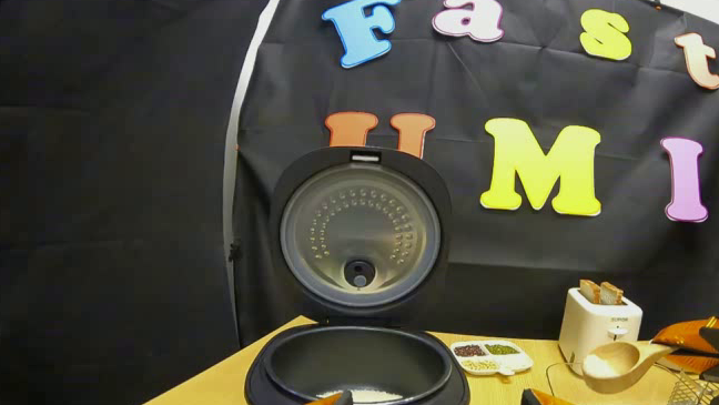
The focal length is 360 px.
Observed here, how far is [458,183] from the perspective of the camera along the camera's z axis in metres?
0.894

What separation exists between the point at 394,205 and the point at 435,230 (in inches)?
2.33

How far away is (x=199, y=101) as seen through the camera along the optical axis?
907 millimetres

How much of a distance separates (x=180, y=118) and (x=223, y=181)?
26.3 centimetres

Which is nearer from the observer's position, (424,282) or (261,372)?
(261,372)

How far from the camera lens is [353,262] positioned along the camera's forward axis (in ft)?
1.434

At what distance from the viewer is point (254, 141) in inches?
40.81

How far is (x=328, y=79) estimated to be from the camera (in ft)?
3.340

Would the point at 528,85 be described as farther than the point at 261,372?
Yes

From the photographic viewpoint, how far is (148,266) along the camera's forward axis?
2.639 ft

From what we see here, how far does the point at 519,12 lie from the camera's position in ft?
2.872

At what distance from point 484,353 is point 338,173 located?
1.646ft

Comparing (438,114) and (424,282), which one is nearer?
(424,282)

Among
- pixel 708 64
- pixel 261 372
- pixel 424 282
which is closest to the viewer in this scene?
pixel 261 372

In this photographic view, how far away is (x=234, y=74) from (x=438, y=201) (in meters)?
0.894

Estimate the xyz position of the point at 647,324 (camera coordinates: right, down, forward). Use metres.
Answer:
(0.776, 0.372, 0.679)

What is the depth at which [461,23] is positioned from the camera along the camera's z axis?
3.026 feet

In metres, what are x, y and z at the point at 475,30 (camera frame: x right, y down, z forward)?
(0.301, -0.597, 0.908)

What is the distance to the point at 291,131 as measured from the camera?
1.022 metres

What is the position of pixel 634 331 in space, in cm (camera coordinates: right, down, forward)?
(45.8, 24.5, 43.1)

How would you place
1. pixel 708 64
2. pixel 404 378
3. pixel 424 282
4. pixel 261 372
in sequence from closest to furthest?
pixel 261 372 < pixel 404 378 < pixel 424 282 < pixel 708 64

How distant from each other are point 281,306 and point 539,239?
2.493ft

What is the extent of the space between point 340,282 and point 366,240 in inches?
2.75
